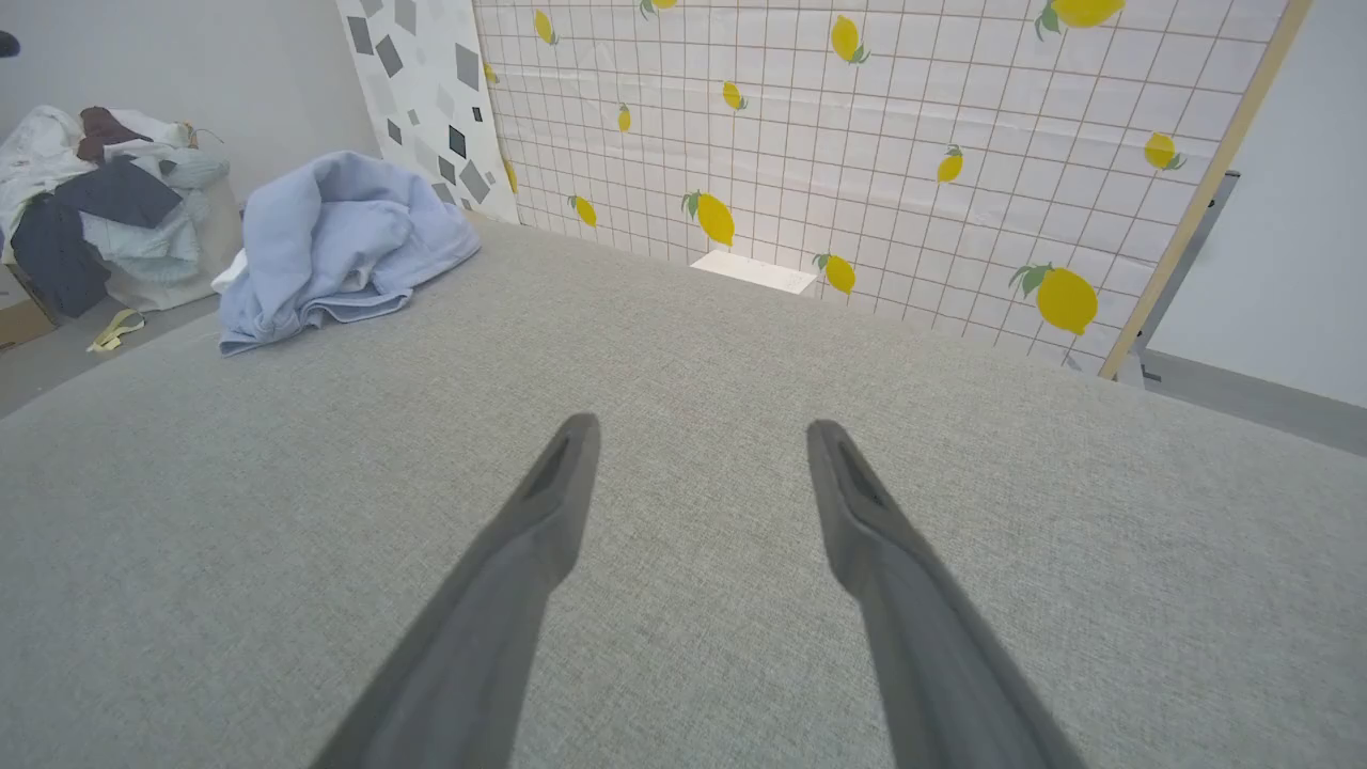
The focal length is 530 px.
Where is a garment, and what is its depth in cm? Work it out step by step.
Position in the image: (331, 234)
Edges: (314, 159), (356, 320)
Size in pixels = √((356 − 314)² + (320 − 159)²) = 166 px
True size ≈ 12.3 cm
Depth = focal length × true size / size in pixels = 530 × 12.3 / 166 = 39.3 cm
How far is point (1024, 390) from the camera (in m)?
0.325
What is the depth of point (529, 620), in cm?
7.4
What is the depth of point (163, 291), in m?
1.174
